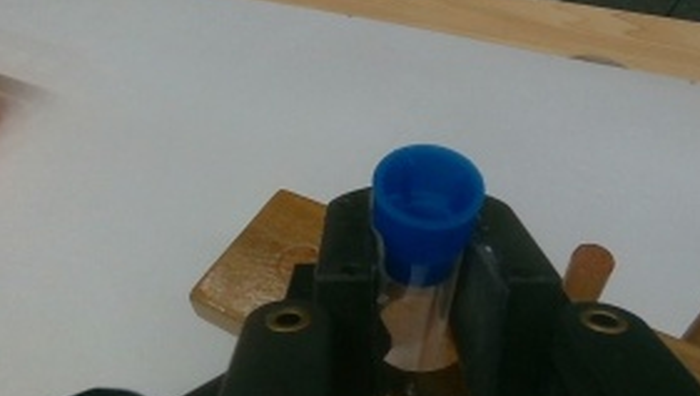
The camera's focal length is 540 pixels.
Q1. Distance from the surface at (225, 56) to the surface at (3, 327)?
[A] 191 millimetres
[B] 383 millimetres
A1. [A] 191 millimetres

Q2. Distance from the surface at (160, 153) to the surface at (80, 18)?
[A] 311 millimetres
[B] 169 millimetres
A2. [B] 169 millimetres

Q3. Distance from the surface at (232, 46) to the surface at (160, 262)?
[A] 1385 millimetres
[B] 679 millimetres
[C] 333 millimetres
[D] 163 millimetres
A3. [D] 163 millimetres

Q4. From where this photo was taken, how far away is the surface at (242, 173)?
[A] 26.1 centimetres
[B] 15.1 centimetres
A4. [A] 26.1 centimetres

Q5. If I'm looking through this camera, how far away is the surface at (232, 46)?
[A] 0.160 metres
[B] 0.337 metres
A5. [B] 0.337 metres

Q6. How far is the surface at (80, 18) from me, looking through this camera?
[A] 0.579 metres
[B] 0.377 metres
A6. [B] 0.377 metres

